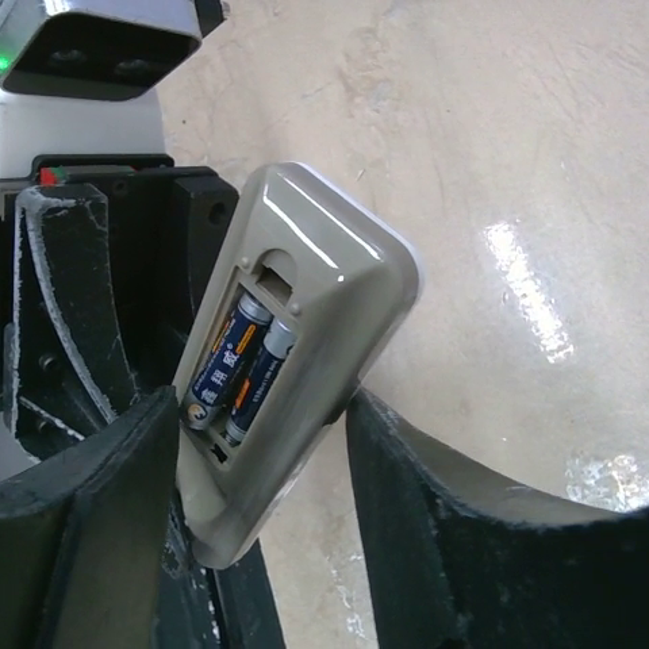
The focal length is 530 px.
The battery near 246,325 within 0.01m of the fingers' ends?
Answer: No.
